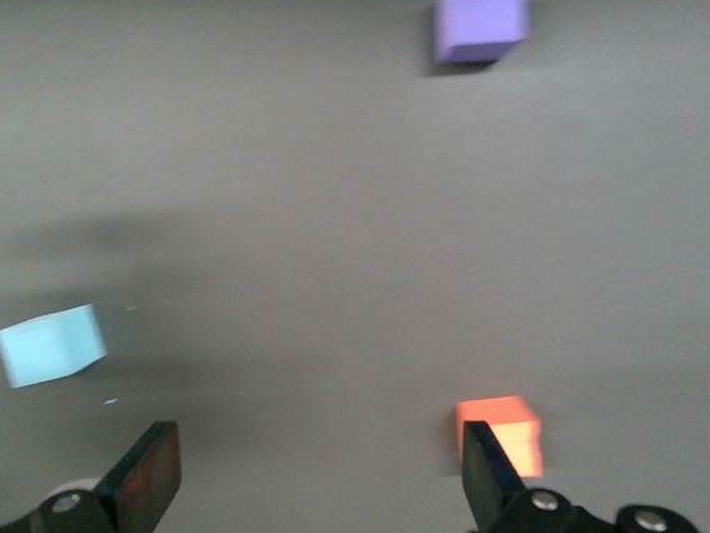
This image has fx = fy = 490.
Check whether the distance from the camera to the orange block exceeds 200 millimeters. yes
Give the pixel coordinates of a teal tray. No teal tray in view, so I can't say.
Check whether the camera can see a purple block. yes
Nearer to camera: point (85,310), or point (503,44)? point (503,44)
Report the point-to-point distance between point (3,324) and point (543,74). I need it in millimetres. about 635 millimeters
